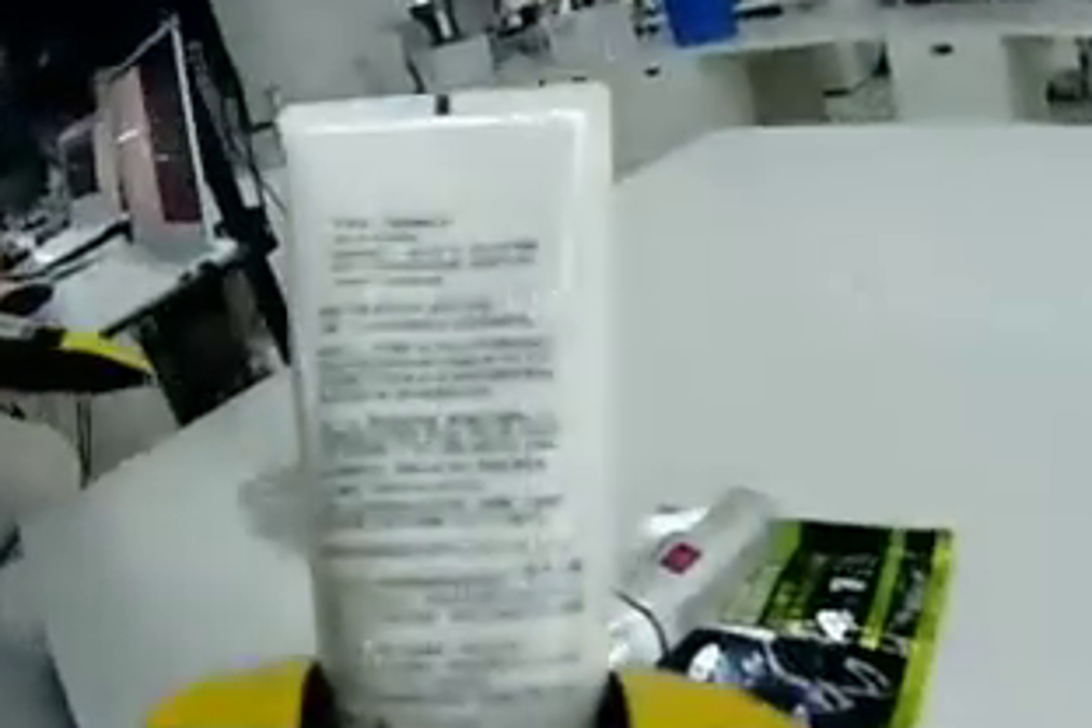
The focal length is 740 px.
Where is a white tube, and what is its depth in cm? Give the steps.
Position in the image: (449, 215)
Edge pixels: (316, 601), (606, 584)
Size in pixels = √((606 − 316)² + (601 − 584)²) = 290 px
Physical size ≈ 4.1 cm
Distance = focal length × physical size ÷ size in pixels = 740 × 4.1 ÷ 290 = 10.5 cm
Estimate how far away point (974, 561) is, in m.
0.264
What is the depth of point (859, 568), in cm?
28.4
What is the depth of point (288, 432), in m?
0.609
